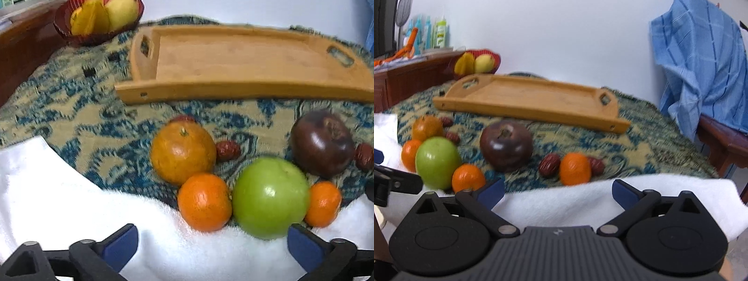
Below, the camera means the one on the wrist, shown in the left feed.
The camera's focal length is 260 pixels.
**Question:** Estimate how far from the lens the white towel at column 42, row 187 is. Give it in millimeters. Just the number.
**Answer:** 193

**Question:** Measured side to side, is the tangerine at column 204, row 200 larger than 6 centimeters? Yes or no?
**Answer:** No.

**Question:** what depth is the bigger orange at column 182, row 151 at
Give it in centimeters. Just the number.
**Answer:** 19.4

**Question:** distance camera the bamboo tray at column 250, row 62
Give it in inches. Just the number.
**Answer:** 14.9

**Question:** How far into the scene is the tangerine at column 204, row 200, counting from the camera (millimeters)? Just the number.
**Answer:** 175

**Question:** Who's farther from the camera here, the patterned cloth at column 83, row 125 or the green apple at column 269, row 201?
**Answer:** patterned cloth

